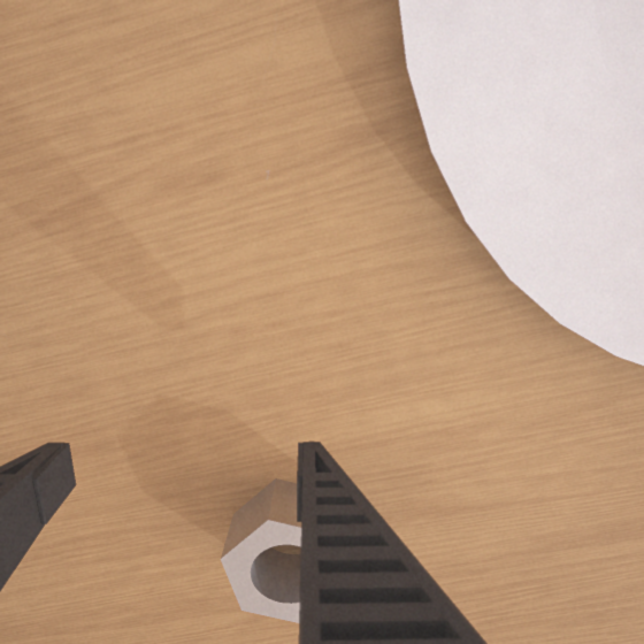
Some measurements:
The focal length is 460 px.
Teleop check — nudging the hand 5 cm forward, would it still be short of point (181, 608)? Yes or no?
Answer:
no
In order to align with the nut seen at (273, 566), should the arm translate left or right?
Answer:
Right!
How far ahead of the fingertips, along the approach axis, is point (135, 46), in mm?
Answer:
Approx. 23 mm.
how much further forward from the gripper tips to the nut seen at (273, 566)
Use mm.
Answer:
That'd be 18 mm.
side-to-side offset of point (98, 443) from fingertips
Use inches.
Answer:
Close to 1.5 in left.
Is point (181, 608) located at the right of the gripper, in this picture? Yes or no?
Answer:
no
